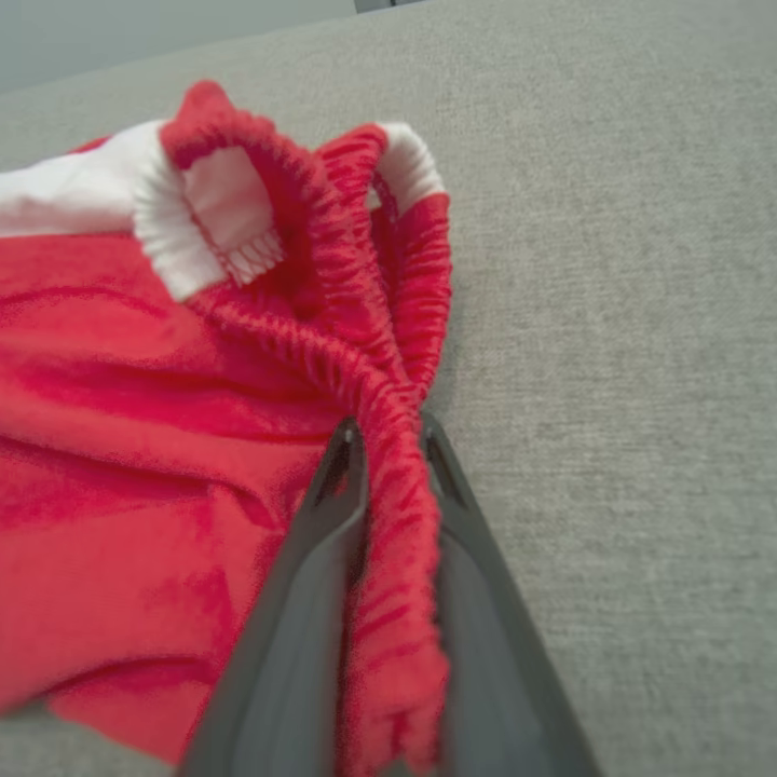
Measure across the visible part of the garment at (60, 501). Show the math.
Physical size ≈ 12.3 cm
Edges: (59, 714), (63, 156)
Size in pixels = √((63 − 59)² + (714 − 156)²) = 558 px
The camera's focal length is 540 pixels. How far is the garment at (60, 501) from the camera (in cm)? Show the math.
Depth = focal length × physical size ÷ size in pixels = 540 × 12.3 ÷ 558 = 11.9 cm
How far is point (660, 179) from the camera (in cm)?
13.8
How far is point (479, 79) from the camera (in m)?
0.187
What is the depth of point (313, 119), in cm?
19.3
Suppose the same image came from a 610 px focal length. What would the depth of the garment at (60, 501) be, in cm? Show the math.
Depth = focal length × physical size ÷ size in pixels = 610 × 12.3 ÷ 558 = 13.4 cm
